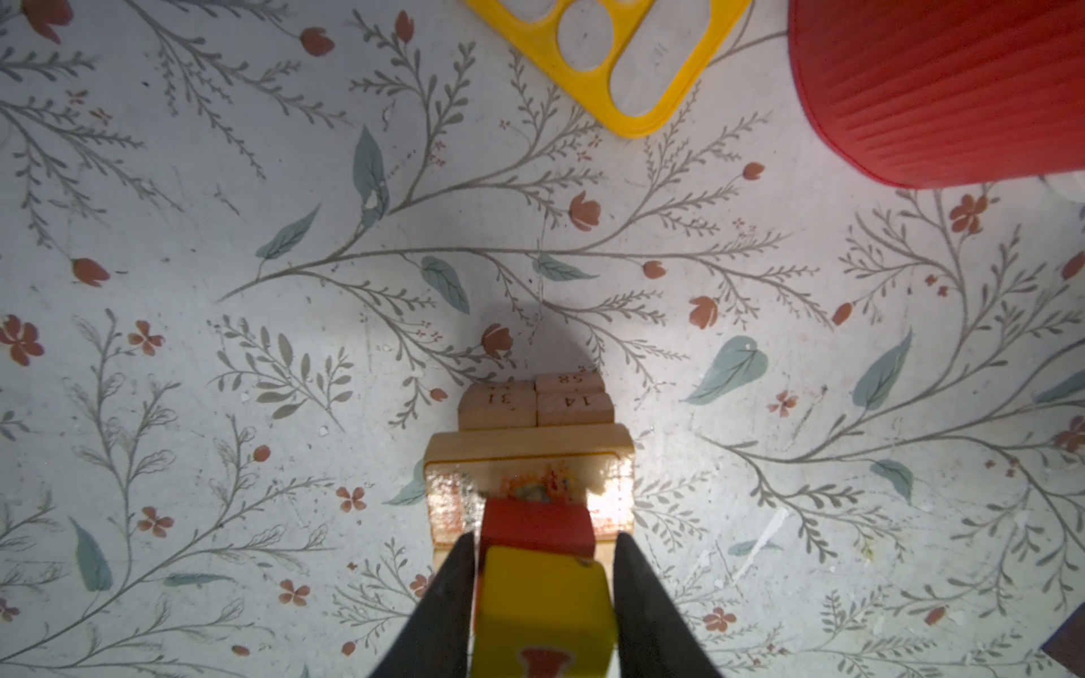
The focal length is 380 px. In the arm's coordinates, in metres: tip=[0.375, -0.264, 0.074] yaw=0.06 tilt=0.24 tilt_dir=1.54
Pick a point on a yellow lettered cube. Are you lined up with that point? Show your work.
Yellow lettered cube: at (543, 605)
Where the gripper would land: (539, 559)
Gap right in the image: about 0.000 m
Gap up in the image: about 0.001 m
Image right, in the arm's axes = (cos(yaw), sin(yaw)) = (cos(0.06), sin(0.06)) = (0.998, 0.060)
Image up, in the arm's axes = (-sin(yaw), cos(yaw)) = (-0.060, 0.998)
Move = gap right * image right + gap up * image up = 0.000 * (0.998, 0.060) + 0.001 * (-0.060, 0.998) = (0.000, 0.001) m
Target = tip + move = (0.375, -0.264) + (0.000, 0.001) = (0.375, -0.263) m
Distance to move = sqrt(0.000^2 + 0.001^2) = 0.001 m
Lined up (within 0.02 m)? 0.001 < 0.02, so yes
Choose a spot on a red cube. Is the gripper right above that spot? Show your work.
Red cube: at (533, 529)
Where the gripper would land: (539, 559)
Gap right in the image: about -0.002 m
Gap up in the image: about 0.003 m
Image right, in the arm's axes = (cos(yaw), sin(yaw)) = (cos(0.06), sin(0.06)) = (0.998, 0.060)
Image up, in the arm's axes = (-sin(yaw), cos(yaw)) = (-0.060, 0.998)
Move = gap right * image right + gap up * image up = -0.002 * (0.998, 0.060) + 0.003 * (-0.060, 0.998) = (-0.002, 0.003) m
Target = tip + move = (0.375, -0.264) + (-0.002, 0.003) = (0.373, -0.261) m
Distance to move = sqrt((-0.002)^2 + 0.003^2) = 0.004 m
Lined up (within 0.02 m)? 0.004 < 0.02, so yes
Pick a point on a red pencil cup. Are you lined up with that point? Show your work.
Red pencil cup: at (940, 88)
Where the gripper would land: (539, 559)
Gap right in the image: about 0.095 m
Gap up in the image: about 0.104 m
Image right, in the arm's axes = (cos(yaw), sin(yaw)) = (cos(0.06), sin(0.06)) = (0.998, 0.060)
Image up, in the arm's axes = (-sin(yaw), cos(yaw)) = (-0.060, 0.998)
Move = gap right * image right + gap up * image up = 0.095 * (0.998, 0.060) + 0.104 * (-0.060, 0.998) = (0.089, 0.109) m
Target = tip + move = (0.375, -0.264) + (0.089, 0.109) = (0.464, -0.155) m
Distance to move = sqrt(0.089^2 + 0.109^2) = 0.141 m
Lined up (within 0.02 m)? 0.141 >= 0.02, so no
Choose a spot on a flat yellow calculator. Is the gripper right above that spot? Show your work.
Flat yellow calculator: at (611, 58)
Where the gripper would land: (539, 559)
Gap right in the image: about 0.023 m
Gap up in the image: about 0.122 m
Image right, in the arm's axes = (cos(yaw), sin(yaw)) = (cos(0.06), sin(0.06)) = (0.998, 0.060)
Image up, in the arm's axes = (-sin(yaw), cos(yaw)) = (-0.060, 0.998)
Move = gap right * image right + gap up * image up = 0.023 * (0.998, 0.060) + 0.122 * (-0.060, 0.998) = (0.016, 0.123) m
Target = tip + move = (0.375, -0.264) + (0.016, 0.123) = (0.391, -0.141) m
Distance to move = sqrt(0.016^2 + 0.123^2) = 0.124 m
Lined up (within 0.02 m)? 0.124 >= 0.02, so no
